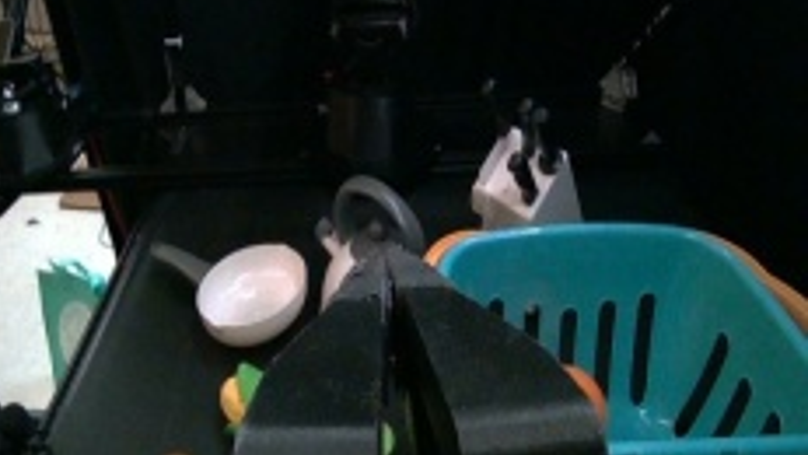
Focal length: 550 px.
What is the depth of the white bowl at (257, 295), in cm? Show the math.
True size ≈ 11.5 cm
Edges: (201, 320), (304, 269)
Size in pixels = √((304 - 201)² + (320 - 269)²) = 115 px
Distance = focal length × true size / size in pixels = 550 × 11.5 / 115 = 55.0 cm
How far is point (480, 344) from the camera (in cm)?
9.3
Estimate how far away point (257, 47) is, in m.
0.93
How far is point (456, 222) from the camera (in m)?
0.72
